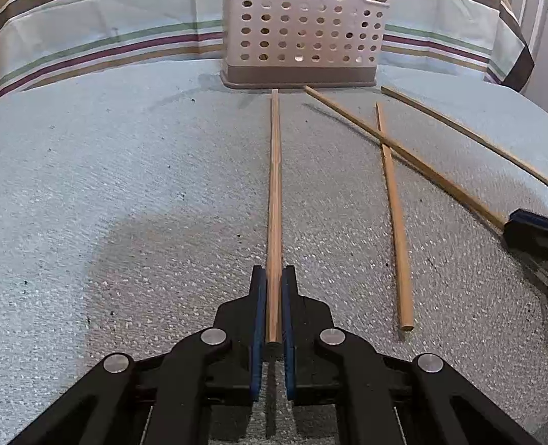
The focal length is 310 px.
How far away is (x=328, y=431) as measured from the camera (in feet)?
0.307

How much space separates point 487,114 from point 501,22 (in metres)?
0.387

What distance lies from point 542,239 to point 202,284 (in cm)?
18.8

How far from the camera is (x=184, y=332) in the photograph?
118mm

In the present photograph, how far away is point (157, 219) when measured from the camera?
16.1 cm

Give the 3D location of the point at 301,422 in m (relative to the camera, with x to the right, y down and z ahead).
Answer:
(0.010, 0.072, 0.096)

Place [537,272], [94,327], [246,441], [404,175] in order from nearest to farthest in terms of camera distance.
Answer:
[246,441] → [94,327] → [537,272] → [404,175]

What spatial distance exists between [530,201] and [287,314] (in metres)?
0.240

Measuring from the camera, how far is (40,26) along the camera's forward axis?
1.117 ft

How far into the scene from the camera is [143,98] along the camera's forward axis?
27.5 centimetres

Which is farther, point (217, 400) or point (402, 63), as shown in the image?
point (402, 63)

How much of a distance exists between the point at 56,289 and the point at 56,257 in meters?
0.022

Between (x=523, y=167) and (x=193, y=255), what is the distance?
0.300 m

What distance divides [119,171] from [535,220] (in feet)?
0.887

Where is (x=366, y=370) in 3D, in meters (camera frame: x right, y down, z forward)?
(0.022, 0.035, 0.065)

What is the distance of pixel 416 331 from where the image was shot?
123mm

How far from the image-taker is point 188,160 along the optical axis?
20.2 cm

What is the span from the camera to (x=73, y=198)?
16.8cm

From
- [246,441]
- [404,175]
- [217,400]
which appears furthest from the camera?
[404,175]

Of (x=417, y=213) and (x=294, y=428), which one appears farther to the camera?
(x=417, y=213)

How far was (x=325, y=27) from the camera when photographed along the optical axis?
278mm

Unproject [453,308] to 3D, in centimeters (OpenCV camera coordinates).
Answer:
(8.8, 4.4, 13.1)
